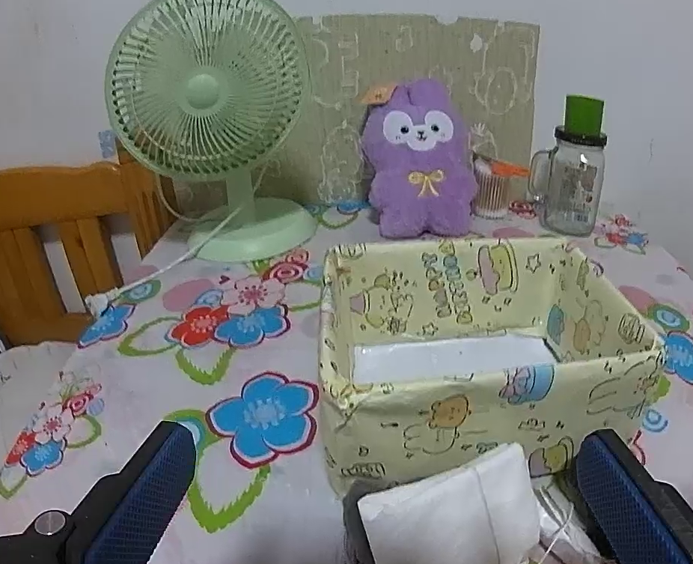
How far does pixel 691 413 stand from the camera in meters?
0.280

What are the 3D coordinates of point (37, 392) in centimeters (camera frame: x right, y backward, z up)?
(-38.6, -46.5, -13.2)

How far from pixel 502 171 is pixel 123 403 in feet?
1.670

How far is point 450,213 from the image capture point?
56.0 cm

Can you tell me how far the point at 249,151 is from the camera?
469mm

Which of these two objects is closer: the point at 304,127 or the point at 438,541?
the point at 438,541

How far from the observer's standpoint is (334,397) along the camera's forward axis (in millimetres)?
209

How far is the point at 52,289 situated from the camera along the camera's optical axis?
0.768 metres

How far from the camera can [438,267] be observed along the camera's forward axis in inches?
13.57

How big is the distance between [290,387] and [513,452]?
7.64 inches

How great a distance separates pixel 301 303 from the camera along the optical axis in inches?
18.04

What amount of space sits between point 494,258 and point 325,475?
0.664 ft

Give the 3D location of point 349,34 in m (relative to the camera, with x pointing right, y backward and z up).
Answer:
(-0.002, -0.578, 0.346)

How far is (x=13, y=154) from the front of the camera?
64.6 centimetres

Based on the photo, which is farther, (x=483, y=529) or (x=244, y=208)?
(x=244, y=208)

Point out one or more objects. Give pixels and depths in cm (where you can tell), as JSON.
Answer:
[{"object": "white folded pack", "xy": [450, 527], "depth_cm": 18.5}, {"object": "green desk fan", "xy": [211, 108], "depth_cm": 41.5}, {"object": "purple plush", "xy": [420, 160], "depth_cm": 55.0}, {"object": "wooden headboard", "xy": [5, 235], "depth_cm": 69.3}, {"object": "small orange-lidded cup", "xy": [495, 190], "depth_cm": 60.4}, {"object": "yellow cartoon-print box", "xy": [492, 370]}]

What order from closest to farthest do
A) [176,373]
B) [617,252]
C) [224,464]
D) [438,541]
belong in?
1. [438,541]
2. [224,464]
3. [176,373]
4. [617,252]

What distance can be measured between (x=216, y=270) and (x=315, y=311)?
15.5 cm
